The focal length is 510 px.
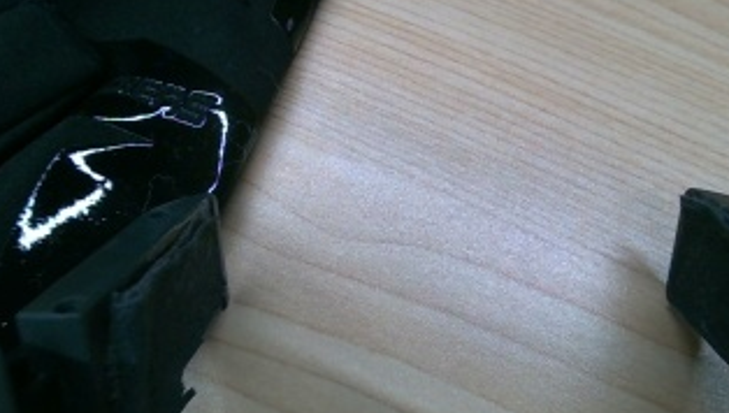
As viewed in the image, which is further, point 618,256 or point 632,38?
point 632,38

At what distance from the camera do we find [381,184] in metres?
0.111

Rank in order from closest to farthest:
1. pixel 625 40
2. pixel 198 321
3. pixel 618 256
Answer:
pixel 198 321 < pixel 618 256 < pixel 625 40

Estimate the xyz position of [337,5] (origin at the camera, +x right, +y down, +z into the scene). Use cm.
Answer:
(-0.7, -5.4, 13.4)

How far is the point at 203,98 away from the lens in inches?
4.31

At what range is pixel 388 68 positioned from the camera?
124 mm

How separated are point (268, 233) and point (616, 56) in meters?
0.095

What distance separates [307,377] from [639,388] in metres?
0.061

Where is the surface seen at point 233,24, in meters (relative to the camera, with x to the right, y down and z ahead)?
(-0.030, -0.042, 0.117)

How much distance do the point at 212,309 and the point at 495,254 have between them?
5.5cm

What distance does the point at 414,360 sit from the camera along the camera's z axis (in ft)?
0.312

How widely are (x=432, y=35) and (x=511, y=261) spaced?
2.46 inches

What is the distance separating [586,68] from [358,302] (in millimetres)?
80

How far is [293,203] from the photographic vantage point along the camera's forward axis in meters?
0.111

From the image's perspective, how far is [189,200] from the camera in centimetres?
8.2

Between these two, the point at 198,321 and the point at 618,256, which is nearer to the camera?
the point at 198,321

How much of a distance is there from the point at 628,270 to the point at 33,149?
0.392ft

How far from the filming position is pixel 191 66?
0.113 metres

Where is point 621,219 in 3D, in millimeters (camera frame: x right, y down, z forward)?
(55, 3, 104)

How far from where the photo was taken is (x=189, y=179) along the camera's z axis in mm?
103

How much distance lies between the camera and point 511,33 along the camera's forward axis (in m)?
0.126

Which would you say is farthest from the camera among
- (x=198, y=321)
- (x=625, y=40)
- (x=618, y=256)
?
(x=625, y=40)
